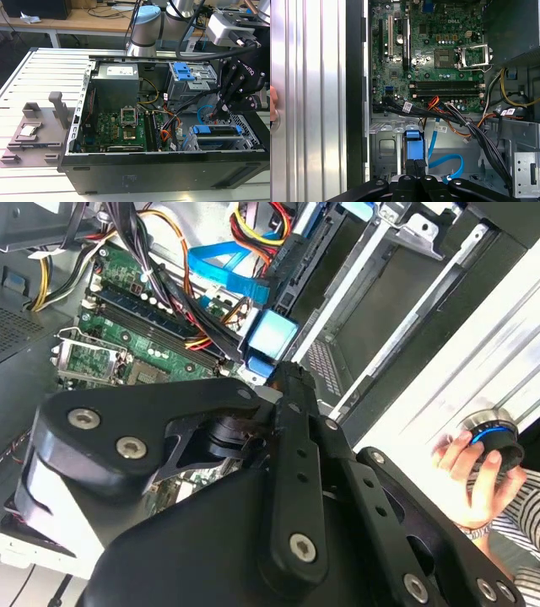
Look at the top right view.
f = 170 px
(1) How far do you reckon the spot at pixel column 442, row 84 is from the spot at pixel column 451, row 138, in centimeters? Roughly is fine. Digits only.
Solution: 12
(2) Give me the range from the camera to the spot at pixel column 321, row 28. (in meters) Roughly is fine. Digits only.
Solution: 0.38
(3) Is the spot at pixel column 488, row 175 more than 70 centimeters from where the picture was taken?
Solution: No
